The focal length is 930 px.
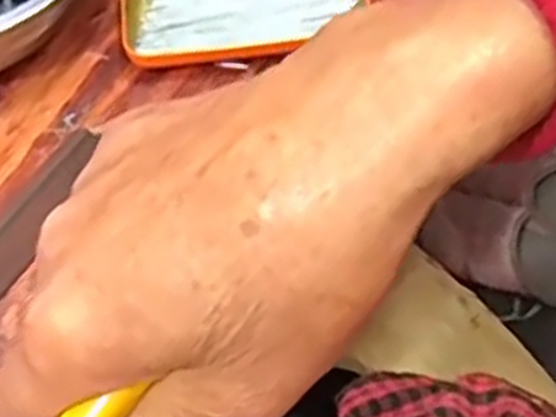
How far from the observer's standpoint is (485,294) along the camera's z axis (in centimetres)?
131.9

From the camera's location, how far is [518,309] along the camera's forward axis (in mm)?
1296

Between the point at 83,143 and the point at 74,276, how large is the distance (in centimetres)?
32.0

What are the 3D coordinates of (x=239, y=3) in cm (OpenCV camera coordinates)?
(-2.4, -12.6, 57.4)

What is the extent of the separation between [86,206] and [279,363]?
6.0 cm

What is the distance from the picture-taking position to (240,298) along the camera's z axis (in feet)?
0.625

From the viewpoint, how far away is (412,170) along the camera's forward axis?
18.2cm

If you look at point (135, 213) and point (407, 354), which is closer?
point (135, 213)

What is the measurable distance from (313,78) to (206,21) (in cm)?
38.5

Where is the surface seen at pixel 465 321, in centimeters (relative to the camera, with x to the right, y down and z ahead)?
(23.2, 14.1, 116.0)

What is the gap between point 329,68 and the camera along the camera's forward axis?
0.194m

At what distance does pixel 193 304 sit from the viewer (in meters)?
0.193

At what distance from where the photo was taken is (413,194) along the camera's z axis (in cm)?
18.4

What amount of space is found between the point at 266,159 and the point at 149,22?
1.308ft

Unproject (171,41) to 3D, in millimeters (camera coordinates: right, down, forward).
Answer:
(-64, -100, 556)

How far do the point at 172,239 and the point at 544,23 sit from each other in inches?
3.37

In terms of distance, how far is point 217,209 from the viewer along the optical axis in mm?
189

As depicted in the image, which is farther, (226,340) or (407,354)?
(407,354)

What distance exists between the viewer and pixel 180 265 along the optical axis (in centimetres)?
19.2
